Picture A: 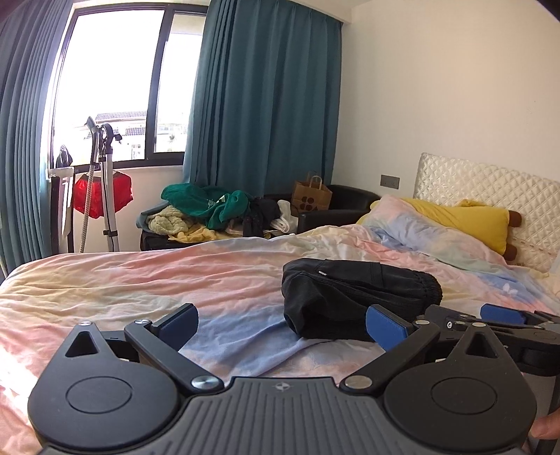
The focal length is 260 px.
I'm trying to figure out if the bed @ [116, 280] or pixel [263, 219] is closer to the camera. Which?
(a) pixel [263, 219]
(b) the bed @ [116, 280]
(b)
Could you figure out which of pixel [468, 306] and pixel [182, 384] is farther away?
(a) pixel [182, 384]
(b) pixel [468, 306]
(b)
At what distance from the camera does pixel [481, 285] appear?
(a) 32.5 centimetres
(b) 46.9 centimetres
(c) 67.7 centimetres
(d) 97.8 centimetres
(c)
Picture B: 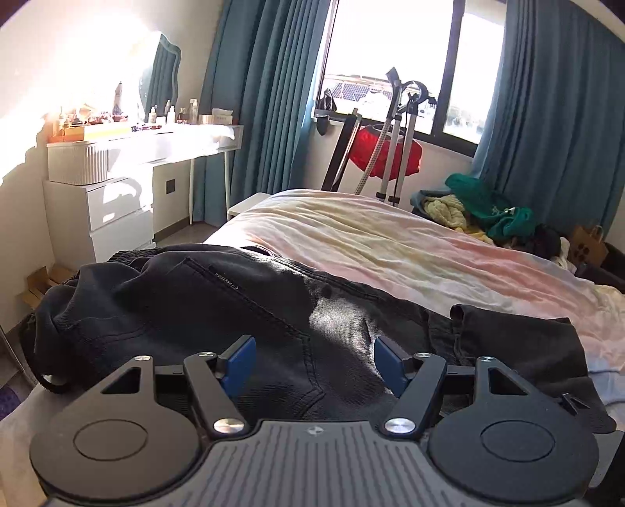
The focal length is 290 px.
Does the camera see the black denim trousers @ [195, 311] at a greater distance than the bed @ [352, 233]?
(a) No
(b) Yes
(a)
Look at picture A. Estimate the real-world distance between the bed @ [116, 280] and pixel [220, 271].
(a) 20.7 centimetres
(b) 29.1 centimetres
(b)
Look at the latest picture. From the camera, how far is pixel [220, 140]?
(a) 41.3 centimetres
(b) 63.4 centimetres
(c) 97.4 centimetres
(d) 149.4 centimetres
(d)
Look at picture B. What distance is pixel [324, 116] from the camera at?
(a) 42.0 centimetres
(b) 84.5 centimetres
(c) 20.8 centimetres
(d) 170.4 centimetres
(d)
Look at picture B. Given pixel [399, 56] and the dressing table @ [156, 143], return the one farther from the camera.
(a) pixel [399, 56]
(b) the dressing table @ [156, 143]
(a)
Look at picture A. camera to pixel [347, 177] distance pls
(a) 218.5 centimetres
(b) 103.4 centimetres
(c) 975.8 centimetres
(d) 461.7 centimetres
(a)
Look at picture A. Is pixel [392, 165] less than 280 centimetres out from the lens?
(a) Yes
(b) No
(a)
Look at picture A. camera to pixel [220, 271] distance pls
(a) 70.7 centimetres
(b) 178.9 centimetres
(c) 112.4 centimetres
(a)
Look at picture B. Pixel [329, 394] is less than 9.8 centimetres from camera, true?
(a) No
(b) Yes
(a)
